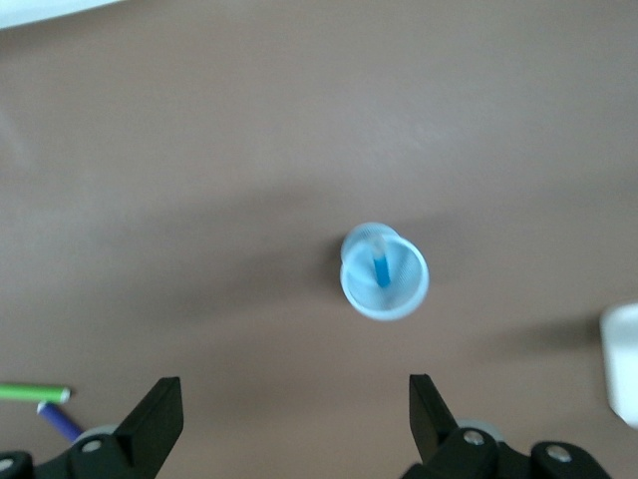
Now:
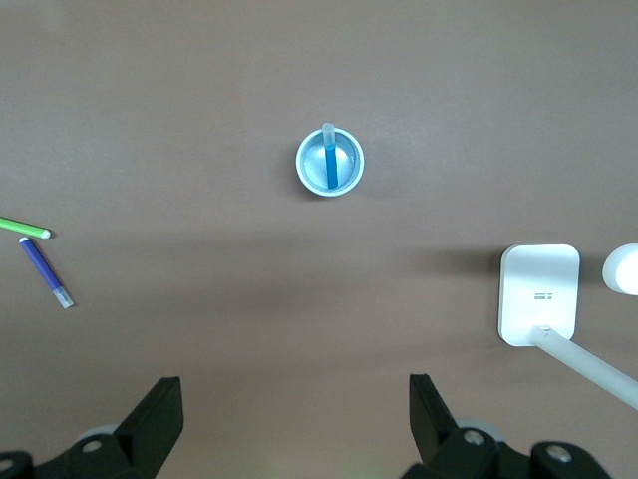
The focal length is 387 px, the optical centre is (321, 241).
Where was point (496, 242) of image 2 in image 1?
[591, 306]
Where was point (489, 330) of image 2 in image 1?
[600, 408]
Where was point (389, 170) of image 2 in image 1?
[447, 249]
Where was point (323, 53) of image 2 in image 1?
[343, 128]
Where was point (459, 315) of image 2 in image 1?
[559, 397]
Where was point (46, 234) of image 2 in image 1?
[65, 393]
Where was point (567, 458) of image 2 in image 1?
on the gripper
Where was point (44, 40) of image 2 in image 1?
[17, 181]
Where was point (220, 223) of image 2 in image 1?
[260, 345]
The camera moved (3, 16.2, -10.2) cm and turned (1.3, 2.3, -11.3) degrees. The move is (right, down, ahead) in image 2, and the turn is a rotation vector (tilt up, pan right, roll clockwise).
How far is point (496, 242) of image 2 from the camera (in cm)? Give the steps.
In image 1: (591, 306)
Lens distortion: small
With the camera's turn undone = (591, 306) rotated by (-1.3, -2.3, 11.3) degrees = (552, 362)
Shift in y = 362 − 242 = 120 px
Pixels from centre = 362 − 241 = 121 px
Depth = (focal length × move down − pixels from centre × move ahead) / shift = (387 × 16.2 − 121 × (-10.2)) / 120 = (6269.4 − (-1234.2)) / 120 = 7503.6 / 120 = 62.5 cm
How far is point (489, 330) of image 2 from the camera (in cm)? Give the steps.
In image 1: (600, 408)
Lens distortion: small
With the camera's turn undone = (600, 408) rotated by (-1.3, -2.3, 11.3) degrees = (542, 463)
Shift in y = 463 − 330 = 133 px
Pixels from centre = 463 − 241 = 222 px
Depth = (focal length × move down − pixels from centre × move ahead) / shift = (387 × 16.2 − 222 × (-10.2)) / 133 = (6269.4 − (-2264.4)) / 133 = 8533.8 / 133 = 64.2 cm
